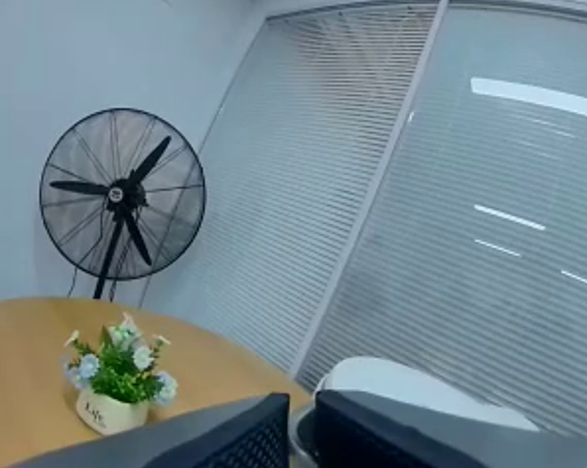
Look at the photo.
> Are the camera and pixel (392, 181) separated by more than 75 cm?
Yes.
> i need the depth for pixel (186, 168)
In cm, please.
Approximately 132.0 cm.
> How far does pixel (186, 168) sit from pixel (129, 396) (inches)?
About 43.2 in, straight-line.
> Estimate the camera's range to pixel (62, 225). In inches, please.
Maybe 45.6 in.
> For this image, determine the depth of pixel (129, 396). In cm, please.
Estimated at 41.1 cm.
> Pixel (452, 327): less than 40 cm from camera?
No.
